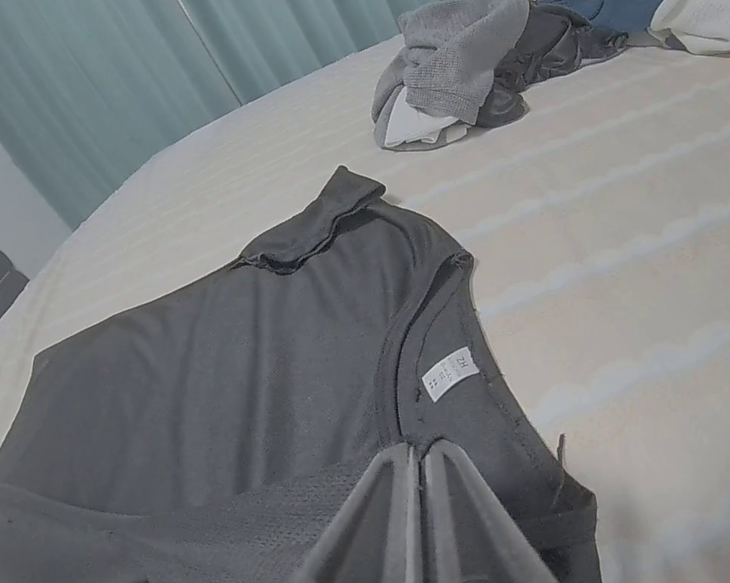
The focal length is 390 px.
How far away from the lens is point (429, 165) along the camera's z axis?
38.4 centimetres

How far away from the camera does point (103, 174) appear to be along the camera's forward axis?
1.988 metres

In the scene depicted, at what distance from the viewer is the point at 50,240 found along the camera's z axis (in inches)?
88.99

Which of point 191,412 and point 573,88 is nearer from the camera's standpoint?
point 191,412

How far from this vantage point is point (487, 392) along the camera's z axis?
0.631ft

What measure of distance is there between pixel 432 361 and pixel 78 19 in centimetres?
221.1

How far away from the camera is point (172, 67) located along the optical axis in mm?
1530

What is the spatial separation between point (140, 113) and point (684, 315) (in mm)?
2204

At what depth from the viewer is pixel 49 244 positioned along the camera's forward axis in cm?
225.5

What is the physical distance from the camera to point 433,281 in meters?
0.264

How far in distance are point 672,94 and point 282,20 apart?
1556 mm

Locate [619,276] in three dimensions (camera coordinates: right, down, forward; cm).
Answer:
(14.8, -0.6, 19.9)

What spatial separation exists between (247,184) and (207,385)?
1.289ft

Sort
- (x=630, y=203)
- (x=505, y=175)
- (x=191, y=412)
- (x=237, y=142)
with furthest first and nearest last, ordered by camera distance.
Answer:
(x=237, y=142) > (x=505, y=175) > (x=191, y=412) > (x=630, y=203)

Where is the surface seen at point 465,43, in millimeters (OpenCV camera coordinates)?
(101, -259, 350)

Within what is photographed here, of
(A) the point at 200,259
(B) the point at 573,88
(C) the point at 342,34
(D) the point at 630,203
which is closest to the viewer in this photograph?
(D) the point at 630,203

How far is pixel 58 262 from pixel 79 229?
9.10 inches

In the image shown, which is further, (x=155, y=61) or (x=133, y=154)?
(x=133, y=154)

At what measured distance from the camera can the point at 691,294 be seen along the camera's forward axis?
16.9 centimetres

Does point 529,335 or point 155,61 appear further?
point 155,61

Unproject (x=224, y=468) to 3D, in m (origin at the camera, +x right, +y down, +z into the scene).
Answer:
(-0.090, 0.113, 0.236)

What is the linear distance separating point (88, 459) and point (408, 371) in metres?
0.298

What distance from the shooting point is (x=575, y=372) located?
0.179 meters
